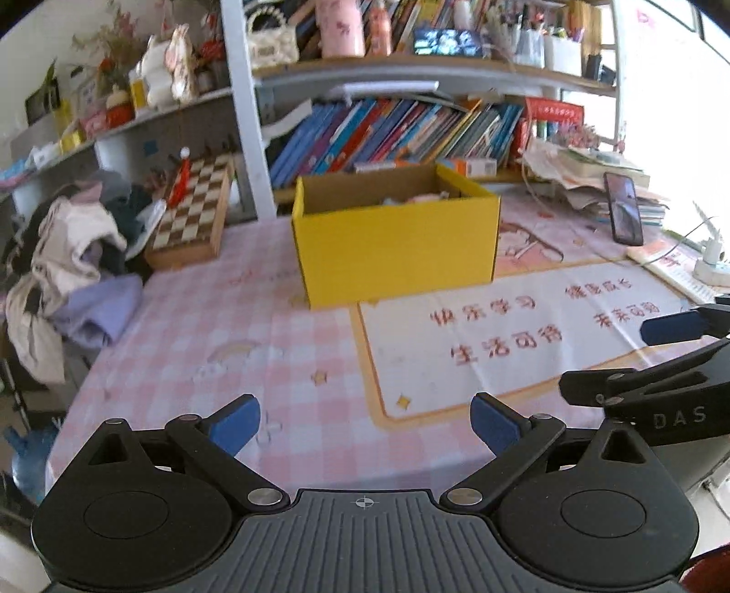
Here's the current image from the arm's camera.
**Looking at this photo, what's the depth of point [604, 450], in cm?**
6.6 cm

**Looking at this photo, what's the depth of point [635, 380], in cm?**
9.8 cm

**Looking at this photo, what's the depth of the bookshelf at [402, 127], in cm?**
69.8 cm

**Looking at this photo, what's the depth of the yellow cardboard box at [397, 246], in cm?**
37.3 cm

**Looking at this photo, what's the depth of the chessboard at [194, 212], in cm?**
56.5 cm

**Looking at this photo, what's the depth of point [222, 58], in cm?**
56.3 cm

